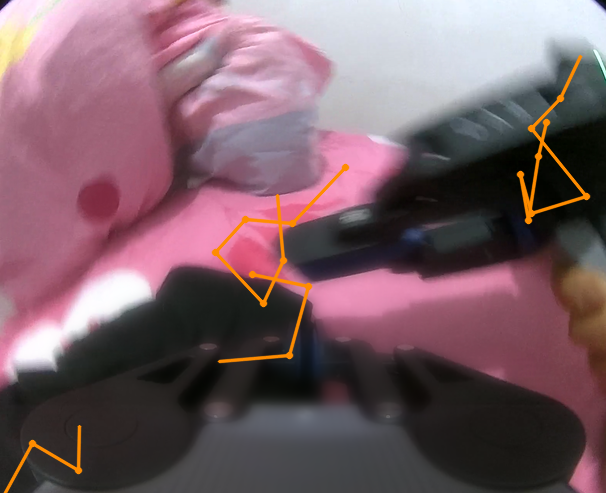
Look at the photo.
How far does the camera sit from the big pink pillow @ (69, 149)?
18.0 cm
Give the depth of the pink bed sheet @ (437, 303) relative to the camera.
16.4 cm
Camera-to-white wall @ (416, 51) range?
78.0 cm
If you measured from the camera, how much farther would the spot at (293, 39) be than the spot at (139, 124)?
3.9 cm
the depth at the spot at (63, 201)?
19.4 cm
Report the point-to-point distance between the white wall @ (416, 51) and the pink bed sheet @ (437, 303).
99.2 cm
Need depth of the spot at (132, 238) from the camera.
27.2 cm
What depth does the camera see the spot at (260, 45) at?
23.5 cm
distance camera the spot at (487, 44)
61.7 cm
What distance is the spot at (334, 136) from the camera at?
43.1 cm
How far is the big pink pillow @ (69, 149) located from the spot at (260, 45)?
20.4 cm
